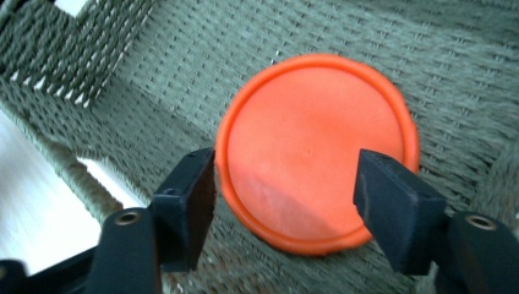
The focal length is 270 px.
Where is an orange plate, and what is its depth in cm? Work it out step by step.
Position in the image: (320, 108)
Edge pixels: (258, 234), (370, 67)
Span in pixels = √((370 - 258)² + (234 - 67)²) = 201 px
True span ≈ 14.8 cm
Depth = focal length · true span / span in pixels = 270 · 14.8 / 201 = 19.9 cm
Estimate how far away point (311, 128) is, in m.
0.206
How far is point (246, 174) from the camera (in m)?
0.216
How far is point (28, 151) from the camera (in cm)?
37.4
